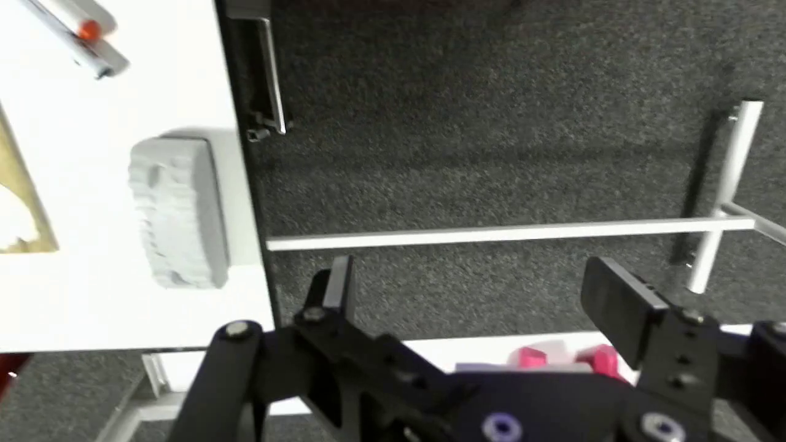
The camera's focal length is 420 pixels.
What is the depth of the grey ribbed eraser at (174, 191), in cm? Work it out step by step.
Physical size ≈ 12.8 cm
Opposite edges: (166, 138), (190, 287)
Size in the image = √((190 − 166)² + (287 − 138)²) = 151 px
Distance from the camera = focal length × physical size / size in the image = 420 × 12.8 / 151 = 35.6 cm
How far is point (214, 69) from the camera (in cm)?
34.4
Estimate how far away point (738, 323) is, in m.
1.442
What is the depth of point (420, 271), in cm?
131.6
